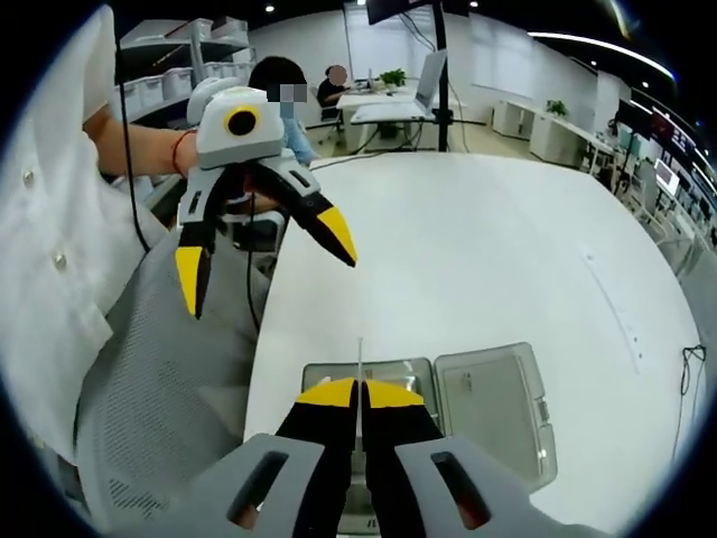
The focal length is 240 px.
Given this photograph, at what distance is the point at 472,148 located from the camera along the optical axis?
2.66 m

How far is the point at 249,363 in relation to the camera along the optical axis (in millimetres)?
274

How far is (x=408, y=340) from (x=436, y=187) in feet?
1.20

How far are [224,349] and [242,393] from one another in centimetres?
6.1

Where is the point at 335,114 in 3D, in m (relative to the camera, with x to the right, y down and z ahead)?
(-0.327, -2.197, 2.730)

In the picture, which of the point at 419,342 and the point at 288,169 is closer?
the point at 288,169

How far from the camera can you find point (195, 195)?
0.480 ft

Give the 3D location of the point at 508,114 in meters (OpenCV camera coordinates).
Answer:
(2.712, -2.903, 2.945)

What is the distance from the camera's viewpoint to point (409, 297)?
0.30 metres

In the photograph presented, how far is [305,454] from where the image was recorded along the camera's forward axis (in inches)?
1.96

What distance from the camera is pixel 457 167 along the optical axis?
0.56 metres

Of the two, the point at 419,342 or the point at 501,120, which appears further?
the point at 501,120

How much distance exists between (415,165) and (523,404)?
1.909 ft

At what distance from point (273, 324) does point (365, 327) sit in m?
0.12

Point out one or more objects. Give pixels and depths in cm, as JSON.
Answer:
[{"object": "box", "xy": [385, 367], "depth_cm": 20.0}]

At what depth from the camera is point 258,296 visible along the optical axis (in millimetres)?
315

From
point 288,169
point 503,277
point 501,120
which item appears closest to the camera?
point 288,169

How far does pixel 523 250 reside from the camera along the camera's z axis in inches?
13.08
